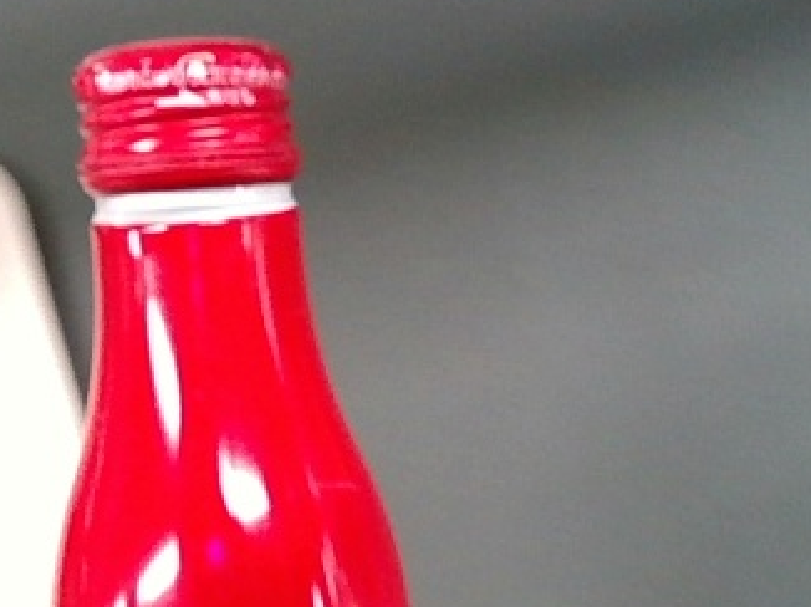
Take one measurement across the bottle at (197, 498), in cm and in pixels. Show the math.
Physical size: about 4.0 cm
Edge pixels: (73, 498), (379, 498)
Apparent size = 379 - 73 = 306 px
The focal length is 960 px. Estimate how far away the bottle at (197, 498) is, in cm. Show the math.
Depth = focal length * physical size / apparent size = 960 * 4.0 / 306 = 12.5 cm
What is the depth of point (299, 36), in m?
0.399
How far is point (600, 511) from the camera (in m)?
0.402
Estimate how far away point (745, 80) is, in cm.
39.6
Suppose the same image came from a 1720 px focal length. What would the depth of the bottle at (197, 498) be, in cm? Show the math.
Depth = focal length * physical size / apparent size = 1720 * 4.0 / 306 = 22.5 cm
